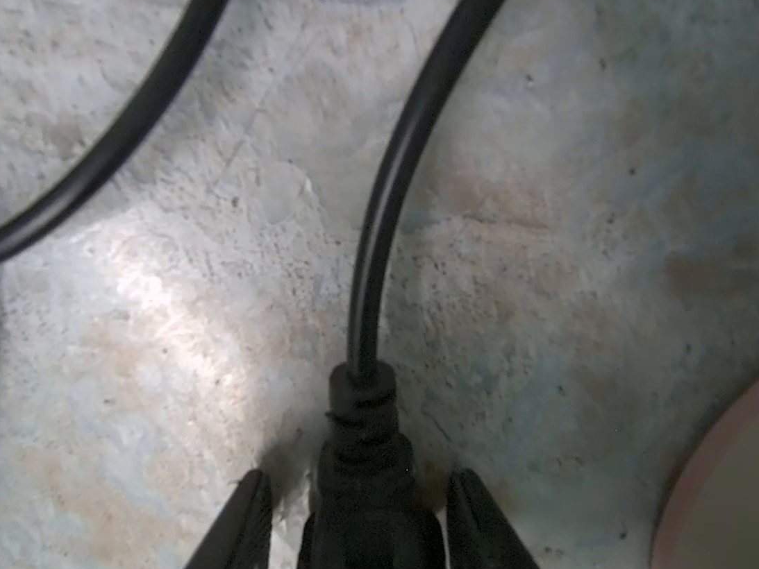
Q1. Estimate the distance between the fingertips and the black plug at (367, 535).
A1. 0.6 inches

